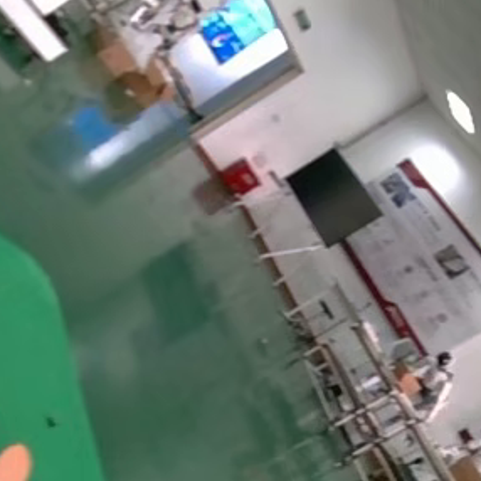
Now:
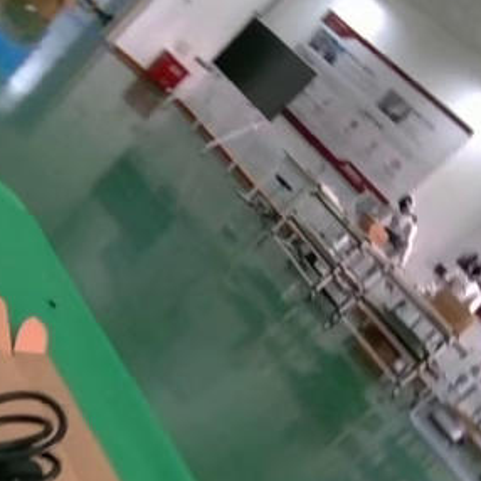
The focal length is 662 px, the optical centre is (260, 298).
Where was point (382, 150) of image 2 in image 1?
[431, 301]
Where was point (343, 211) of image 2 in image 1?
[380, 351]
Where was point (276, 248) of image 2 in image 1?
[304, 372]
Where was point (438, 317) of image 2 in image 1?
out of view
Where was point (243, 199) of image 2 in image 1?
[283, 315]
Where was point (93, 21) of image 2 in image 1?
[183, 117]
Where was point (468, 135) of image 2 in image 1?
out of view
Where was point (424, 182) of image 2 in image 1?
[467, 342]
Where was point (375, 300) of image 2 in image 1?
[393, 450]
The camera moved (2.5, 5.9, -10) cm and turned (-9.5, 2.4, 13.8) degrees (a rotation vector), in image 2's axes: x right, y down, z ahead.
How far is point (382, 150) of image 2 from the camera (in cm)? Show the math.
In image 1: (431, 301)
Lens distortion: small
Corrected for the turn = (431, 301) rotated by (9.5, -2.4, -13.8) degrees = (387, 154)
Disparity in x = 387 - 382 = 5 px, too small to triangulate
Depth by eye: about 610.9 cm
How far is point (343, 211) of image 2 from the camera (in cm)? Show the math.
In image 1: (380, 351)
Lens distortion: small
Corrected for the turn = (380, 351) rotated by (9.5, -2.4, -13.8) degrees = (348, 215)
Disparity in x = 348 - 343 = 5 px, too small to triangulate
Depth by eye: about 565.8 cm
